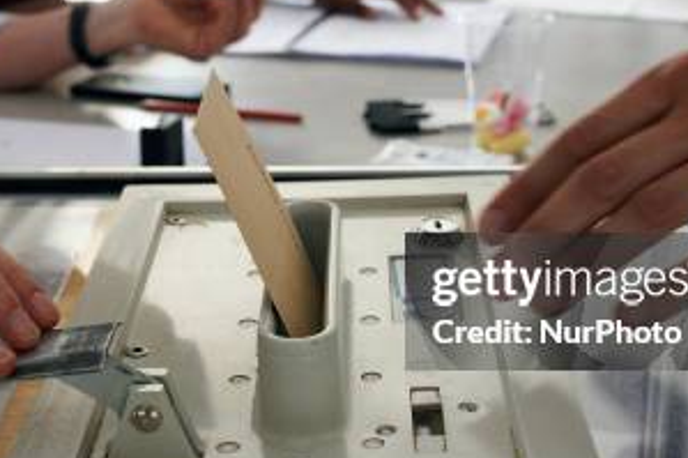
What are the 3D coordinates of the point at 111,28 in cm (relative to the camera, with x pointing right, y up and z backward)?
(-28, 24, -158)

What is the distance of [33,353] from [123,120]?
3.15 feet

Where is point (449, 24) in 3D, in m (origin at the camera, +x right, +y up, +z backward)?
(0.14, 0.28, -1.83)

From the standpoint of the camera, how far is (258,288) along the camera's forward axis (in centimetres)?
65

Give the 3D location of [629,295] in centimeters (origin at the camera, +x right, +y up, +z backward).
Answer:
(13, -3, -62)

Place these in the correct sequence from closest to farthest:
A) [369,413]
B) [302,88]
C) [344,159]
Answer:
[369,413] < [344,159] < [302,88]

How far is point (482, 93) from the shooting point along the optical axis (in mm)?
1483

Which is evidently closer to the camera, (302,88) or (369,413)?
(369,413)

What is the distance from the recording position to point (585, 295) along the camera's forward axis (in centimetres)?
62

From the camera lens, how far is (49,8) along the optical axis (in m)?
2.01

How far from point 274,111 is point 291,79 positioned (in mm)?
151

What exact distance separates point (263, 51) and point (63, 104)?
0.29m

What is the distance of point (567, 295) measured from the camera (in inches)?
24.3

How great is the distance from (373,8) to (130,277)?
1.32 m

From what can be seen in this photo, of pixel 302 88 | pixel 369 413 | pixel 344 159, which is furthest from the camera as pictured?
pixel 302 88

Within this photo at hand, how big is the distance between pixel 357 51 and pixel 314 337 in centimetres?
119

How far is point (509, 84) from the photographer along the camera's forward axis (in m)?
1.43

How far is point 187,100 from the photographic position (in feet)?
4.92

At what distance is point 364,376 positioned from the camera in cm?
57

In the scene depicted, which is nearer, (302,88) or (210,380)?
(210,380)

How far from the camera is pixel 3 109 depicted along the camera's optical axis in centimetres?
154

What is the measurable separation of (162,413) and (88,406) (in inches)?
2.2

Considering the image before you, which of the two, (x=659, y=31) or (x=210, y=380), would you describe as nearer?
(x=210, y=380)
